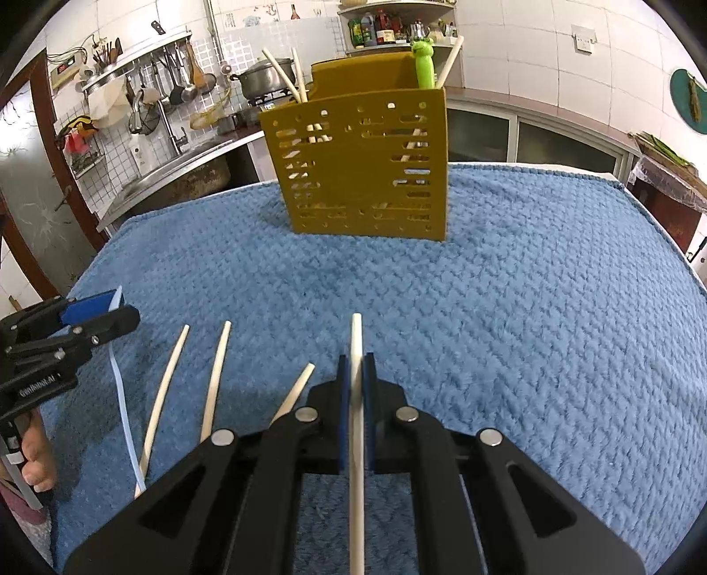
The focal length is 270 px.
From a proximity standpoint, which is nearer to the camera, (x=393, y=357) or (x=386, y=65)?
(x=393, y=357)

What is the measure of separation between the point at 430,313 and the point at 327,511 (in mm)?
137

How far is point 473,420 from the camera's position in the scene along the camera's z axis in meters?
0.12

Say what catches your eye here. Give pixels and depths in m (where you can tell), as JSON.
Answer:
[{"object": "chopstick", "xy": [355, 398]}, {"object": "yellow utensil holder", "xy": [363, 168], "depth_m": 0.203}]

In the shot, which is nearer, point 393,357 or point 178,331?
point 393,357

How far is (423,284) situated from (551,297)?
102 millimetres

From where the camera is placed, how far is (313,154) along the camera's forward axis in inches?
8.06

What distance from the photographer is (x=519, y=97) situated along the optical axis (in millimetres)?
1021

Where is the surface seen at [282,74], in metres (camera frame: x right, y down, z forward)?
(-0.076, -0.227, 0.213)

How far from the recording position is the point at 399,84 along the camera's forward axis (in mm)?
200

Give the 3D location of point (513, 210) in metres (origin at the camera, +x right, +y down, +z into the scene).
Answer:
(0.172, -0.086, 0.248)

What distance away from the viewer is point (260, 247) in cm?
27.0

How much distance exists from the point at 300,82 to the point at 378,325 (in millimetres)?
255

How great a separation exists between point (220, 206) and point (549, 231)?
44.4 cm

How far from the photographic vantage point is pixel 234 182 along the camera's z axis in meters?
0.99

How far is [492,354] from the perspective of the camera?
14.8 cm

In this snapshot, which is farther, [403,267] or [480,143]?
[480,143]

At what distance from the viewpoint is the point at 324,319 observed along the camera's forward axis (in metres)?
0.19
